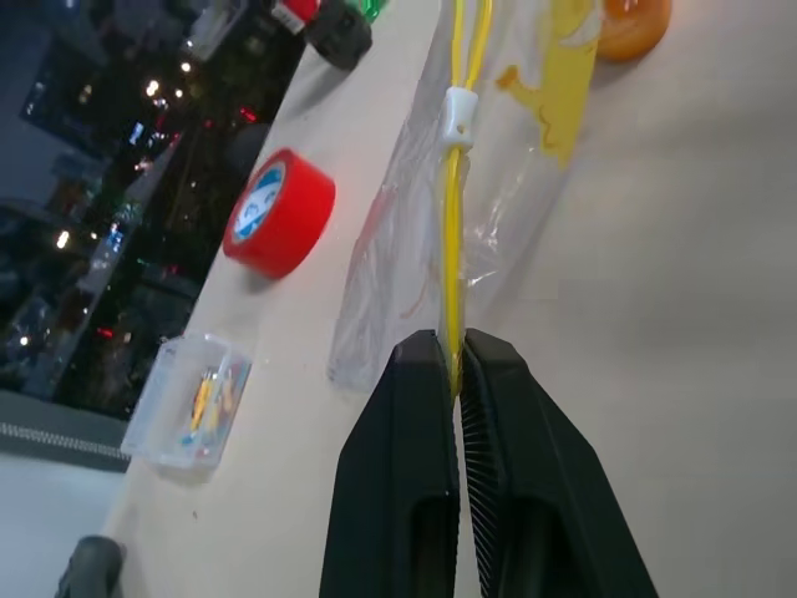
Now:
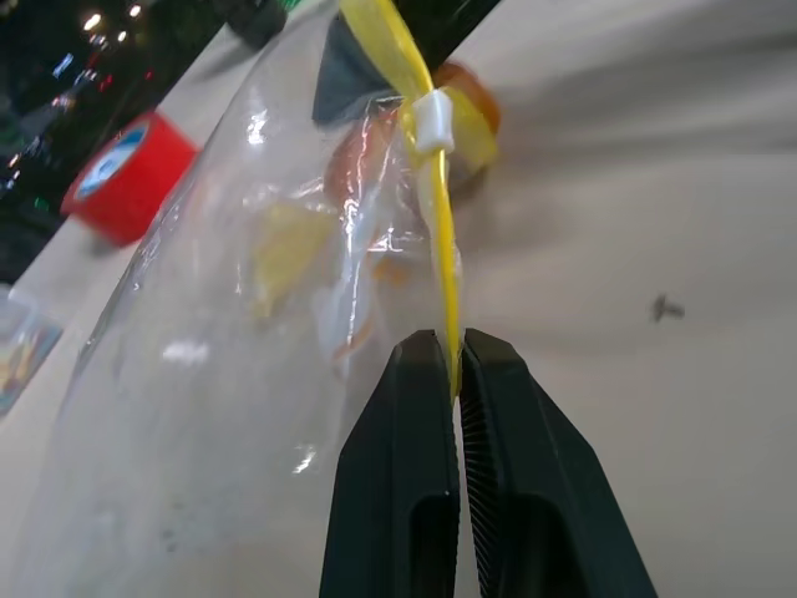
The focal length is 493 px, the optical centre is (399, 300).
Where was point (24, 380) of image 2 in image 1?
[232, 411]
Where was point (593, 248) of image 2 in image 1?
out of view
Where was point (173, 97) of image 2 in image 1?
[276, 134]
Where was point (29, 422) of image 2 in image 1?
[252, 446]
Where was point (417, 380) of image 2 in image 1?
on the gripper
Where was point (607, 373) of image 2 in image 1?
out of view
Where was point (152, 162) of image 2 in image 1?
[296, 196]
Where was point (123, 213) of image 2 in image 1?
[280, 248]
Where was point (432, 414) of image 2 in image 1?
on the gripper
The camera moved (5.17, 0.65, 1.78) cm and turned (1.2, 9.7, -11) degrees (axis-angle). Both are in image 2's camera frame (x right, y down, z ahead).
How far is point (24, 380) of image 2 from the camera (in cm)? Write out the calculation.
Same point in image 1: (232, 411)
Lens distortion: too large to triangulate
Depth ~ 33.1 cm
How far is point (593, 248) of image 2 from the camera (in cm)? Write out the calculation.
Same point in image 1: out of view, so can't triangulate
Depth ~ 14.1 cm
